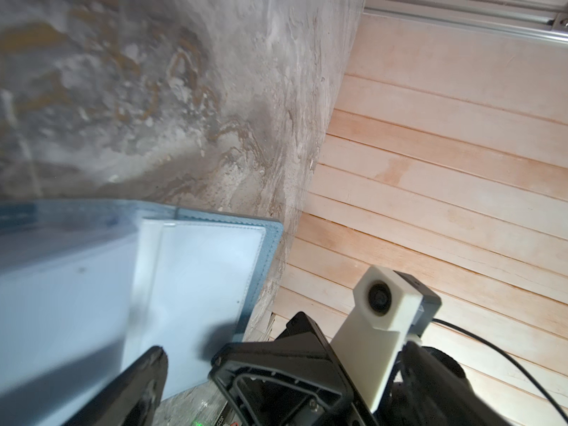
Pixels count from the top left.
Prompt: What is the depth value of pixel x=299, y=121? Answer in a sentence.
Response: The range from the camera to pixel x=299, y=121 is 11.1 inches.

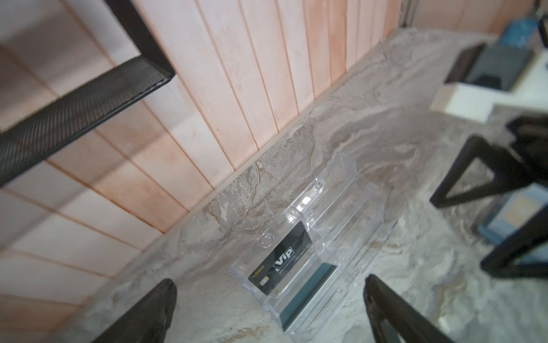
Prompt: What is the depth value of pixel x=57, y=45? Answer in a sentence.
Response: The range from the camera to pixel x=57, y=45 is 8.5 inches.

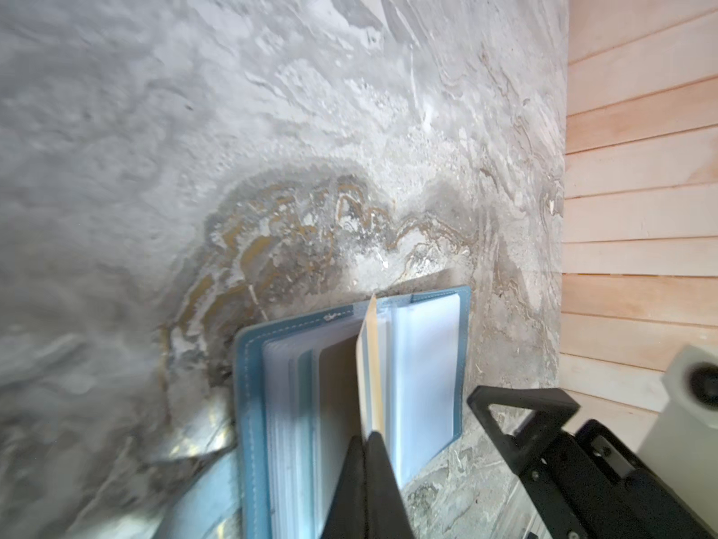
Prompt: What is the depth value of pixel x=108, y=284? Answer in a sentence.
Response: The range from the camera to pixel x=108, y=284 is 3.3 inches.

